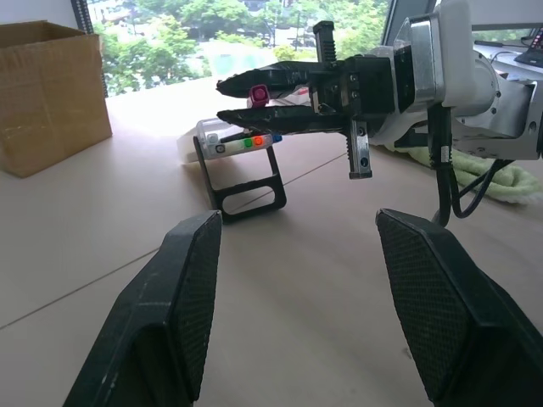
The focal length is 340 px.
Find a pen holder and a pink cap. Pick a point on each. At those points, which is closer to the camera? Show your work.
Pen holder: pixel (242, 166), depth ≈ 41.1 cm
Pink cap: pixel (256, 92), depth ≈ 21.9 cm
Depths: 21.9 < 41.1
Answer: pink cap
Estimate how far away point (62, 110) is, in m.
0.401
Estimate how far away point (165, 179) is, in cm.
38.7
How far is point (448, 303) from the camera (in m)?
0.064
